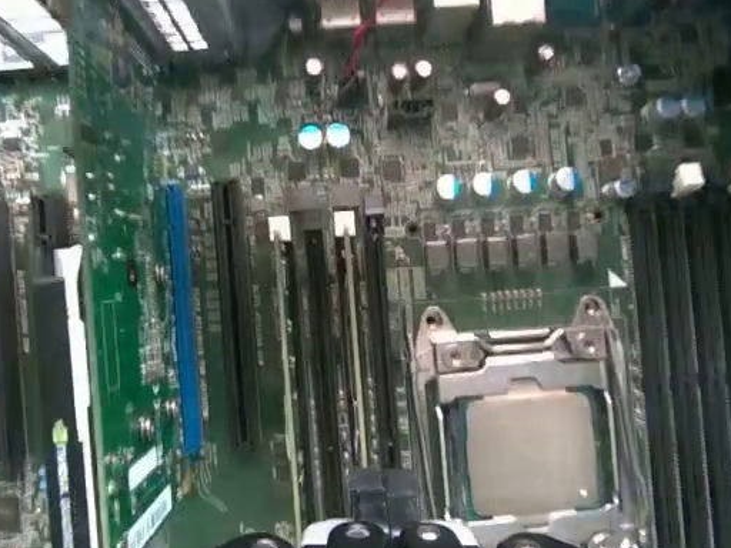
[request] Please determine how far apart the spot at (196, 361) and the CPU socket at (527, 448) are. Measure in millimeters. Leave out the unit.
[reply] 117
[request] Guess how far the spot at (54, 336) is from the lens. Measure in millimeters. Leave out the unit.
[reply] 124
[request] What's the camera's distance to the CPU socket at (527, 448), in millimeters? Leave out the unit.
[reply] 193
[request] So which is further, the spot at (136, 434) or the spot at (587, 297)?
[reply] spot at (587, 297)
